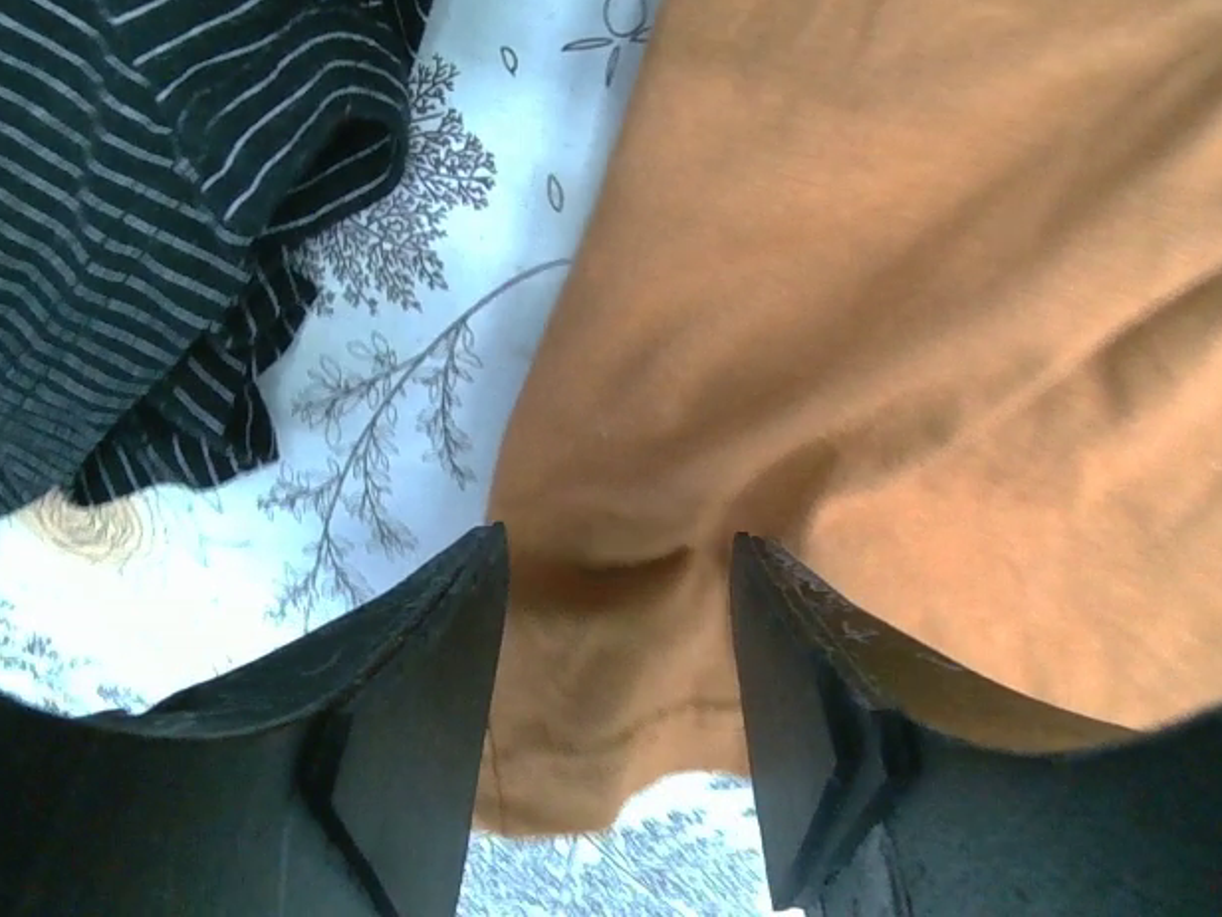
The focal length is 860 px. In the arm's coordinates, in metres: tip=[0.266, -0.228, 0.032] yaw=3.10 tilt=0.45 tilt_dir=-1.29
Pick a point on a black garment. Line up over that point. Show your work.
Black garment: pixel (76, 131)
Going straight down, the gripper lands at: (621, 535)
Error right in the image: about -0.076 m
Error up in the image: about 0.070 m
Image right, in the arm's axes = (cos(yaw), sin(yaw)) = (cos(3.10), sin(3.10)) = (-0.999, 0.042)
Image up, in the arm's axes = (-sin(yaw), cos(yaw)) = (-0.042, -0.999)
Move = error right * image right + error up * image up = -0.076 * (-0.999, 0.042) + 0.070 * (-0.042, -0.999) = (0.073, -0.073) m
New position = tip + move = (0.266, -0.228) + (0.073, -0.073) = (0.339, -0.301) m
Distance to move = sqrt(0.073^2 + (-0.073)^2) = 0.103 m
Lined up to begin with (within 0.02 m)? 0.103 >= 0.02, so no
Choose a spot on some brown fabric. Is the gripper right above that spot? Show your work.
Brown fabric: pixel (1004, 332)
Going straight down, the gripper lands at: (621, 535)
Error right in the image: about 0.058 m
Error up in the image: about 0.043 m
Image right, in the arm's axes = (cos(yaw), sin(yaw)) = (cos(3.10), sin(3.10)) = (-0.999, 0.042)
Image up, in the arm's axes = (-sin(yaw), cos(yaw)) = (-0.042, -0.999)
Move = error right * image right + error up * image up = 0.058 * (-0.999, 0.042) + 0.043 * (-0.042, -0.999) = (-0.060, -0.041) m
New position = tip + move = (0.266, -0.228) + (-0.060, -0.041) = (0.206, -0.269) m
Distance to move = sqrt((-0.060)^2 + (-0.041)^2) = 0.073 m
Lined up (within 0.02 m)? 0.073 >= 0.02, so no
